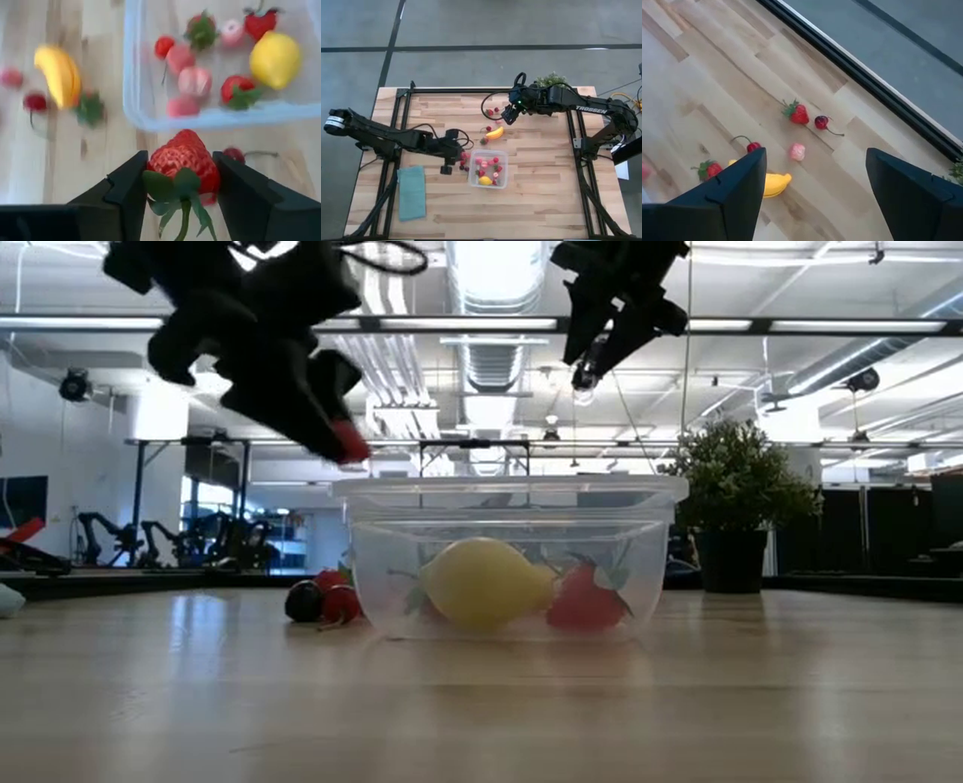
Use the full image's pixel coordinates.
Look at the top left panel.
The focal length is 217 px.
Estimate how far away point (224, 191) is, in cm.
8.6
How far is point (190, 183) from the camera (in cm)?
8.5
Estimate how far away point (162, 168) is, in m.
0.09
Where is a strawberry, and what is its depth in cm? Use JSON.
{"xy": [183, 163], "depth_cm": 8.7}
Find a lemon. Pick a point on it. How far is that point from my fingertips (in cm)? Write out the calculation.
Where the fingertips would meet: pixel (180, 160), depth ~ 11.0 cm
Lemon: pixel (275, 59), depth ~ 18.9 cm
Forward = object depth - fingertip depth = 18.9 - 11.0 = 7.9 cm
Right of the fingertips ~ 9.1 cm
Down from the fingertips ~ -7.4 cm
Straight-line distance = sqrt(forward**2 + right**2 + down**2) = sqrt(7.9**2 + 9.1**2 + (-7.4)**2) = 14.1 cm
